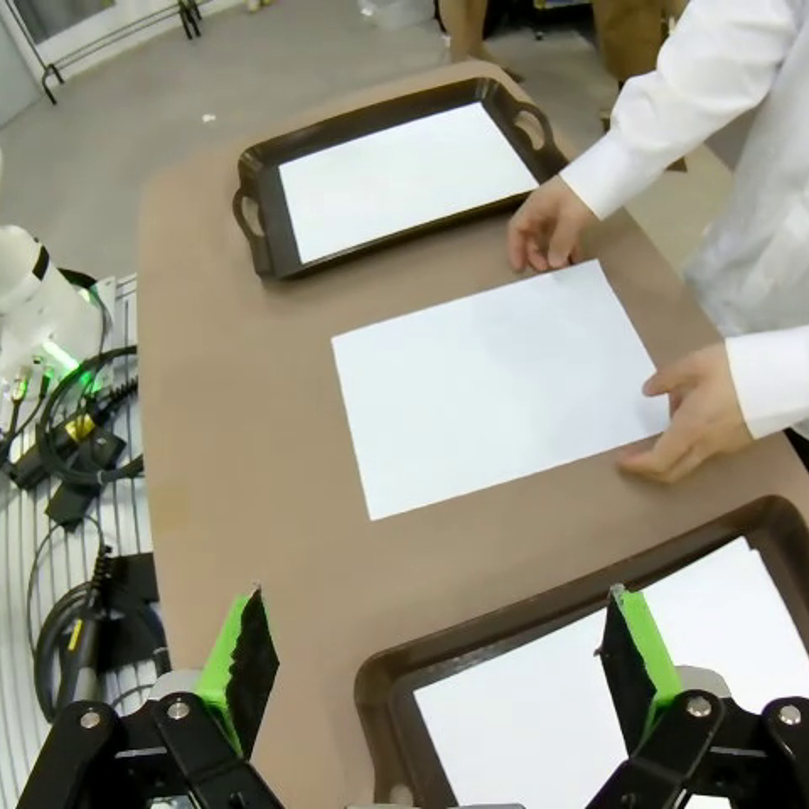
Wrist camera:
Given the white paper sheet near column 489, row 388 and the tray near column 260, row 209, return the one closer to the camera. The white paper sheet.
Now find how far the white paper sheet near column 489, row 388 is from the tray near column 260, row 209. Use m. 0.406 m.
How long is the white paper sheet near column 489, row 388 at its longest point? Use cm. 29.3 cm.
